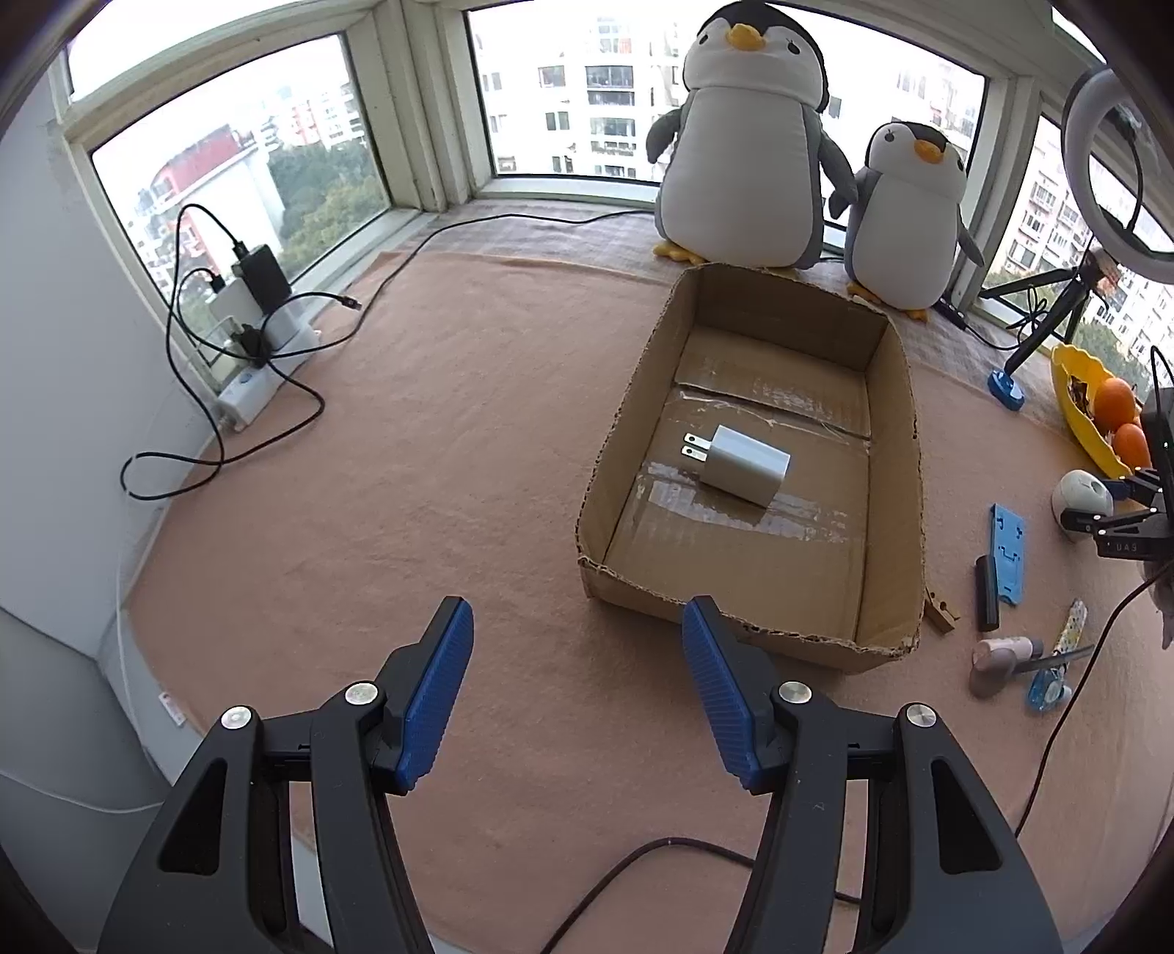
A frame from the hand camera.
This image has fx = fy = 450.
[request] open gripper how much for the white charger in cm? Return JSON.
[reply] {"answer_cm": 3.5}
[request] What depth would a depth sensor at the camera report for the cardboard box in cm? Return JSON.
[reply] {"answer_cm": 23.0}
